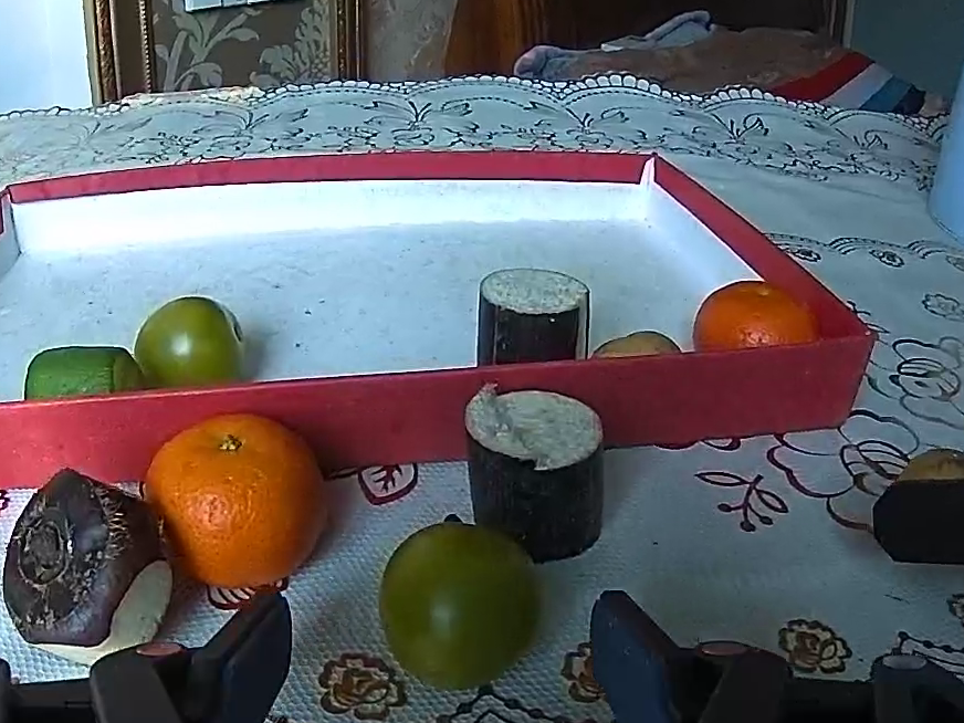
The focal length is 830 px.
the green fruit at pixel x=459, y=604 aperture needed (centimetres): 3
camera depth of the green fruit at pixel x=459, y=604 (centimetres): 16
